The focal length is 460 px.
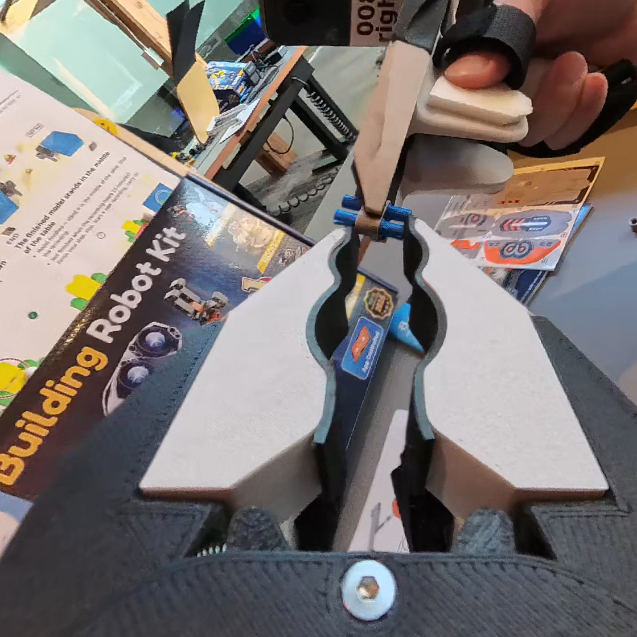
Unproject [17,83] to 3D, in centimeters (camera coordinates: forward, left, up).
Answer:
(44.3, 26.8, 21.9)

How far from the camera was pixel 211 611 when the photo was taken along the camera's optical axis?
55 mm

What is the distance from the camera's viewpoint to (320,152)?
10.021 ft

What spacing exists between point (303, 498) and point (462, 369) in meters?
0.034

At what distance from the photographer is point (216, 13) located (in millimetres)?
4556

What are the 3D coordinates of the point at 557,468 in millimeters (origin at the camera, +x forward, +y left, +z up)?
(64, -35, -21)

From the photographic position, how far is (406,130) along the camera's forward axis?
0.142 meters

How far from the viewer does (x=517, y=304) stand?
0.093 m

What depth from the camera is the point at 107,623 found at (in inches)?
2.18

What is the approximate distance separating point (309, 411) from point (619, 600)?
0.047 m

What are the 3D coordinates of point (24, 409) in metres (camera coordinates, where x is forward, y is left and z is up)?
(0.327, 0.179, -0.053)

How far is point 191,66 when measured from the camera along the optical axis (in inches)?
72.22

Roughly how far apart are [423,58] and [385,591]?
6.09 inches

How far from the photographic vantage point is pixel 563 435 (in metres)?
0.069

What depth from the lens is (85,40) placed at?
3.771 meters
